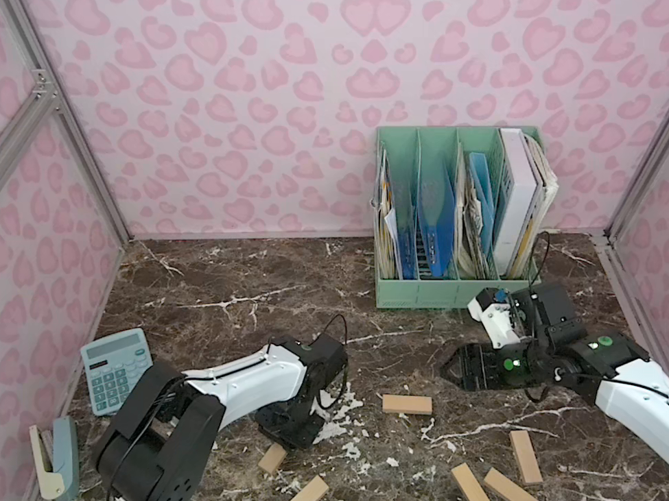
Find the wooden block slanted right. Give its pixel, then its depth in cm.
(500, 483), 85.2 cm
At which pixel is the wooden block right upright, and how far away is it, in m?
(526, 457), 0.884 m
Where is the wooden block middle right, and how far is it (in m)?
(469, 483), 0.853 m
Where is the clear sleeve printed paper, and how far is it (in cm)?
(390, 144), 106.6 cm
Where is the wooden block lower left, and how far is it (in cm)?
(313, 490), 85.1 cm
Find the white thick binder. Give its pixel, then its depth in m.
(515, 246), 1.063 m
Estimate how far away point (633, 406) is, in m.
0.522
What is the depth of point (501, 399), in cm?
96.6
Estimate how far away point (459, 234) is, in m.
1.015
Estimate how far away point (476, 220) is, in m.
0.974
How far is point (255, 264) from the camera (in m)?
1.188
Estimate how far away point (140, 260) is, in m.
1.196
